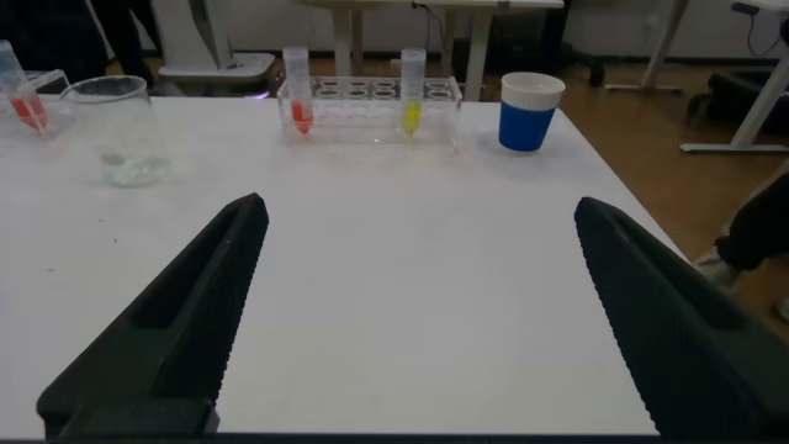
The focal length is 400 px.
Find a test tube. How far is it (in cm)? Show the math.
Pixel: (294, 54)
Edges: (295, 47), (304, 134)
Span in pixels = √((304 − 295)² + (134 − 47)²) = 87 px
Actual span ≈ 11.1 cm
Distance from the camera = focal length × actual span ÷ span in pixels = 400 × 11.1 ÷ 87 = 51.0 cm
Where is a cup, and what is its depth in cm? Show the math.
Pixel: (533, 90)
Edges: (530, 151), (534, 72)
Span in pixels = √((534 − 530)² + (151 − 72)²) = 79 px
Actual span ≈ 10.5 cm
Distance from the camera = focal length × actual span ÷ span in pixels = 400 × 10.5 ÷ 79 = 53.2 cm
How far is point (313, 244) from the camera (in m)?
0.398
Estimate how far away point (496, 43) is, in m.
3.022
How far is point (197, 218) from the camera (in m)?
0.427
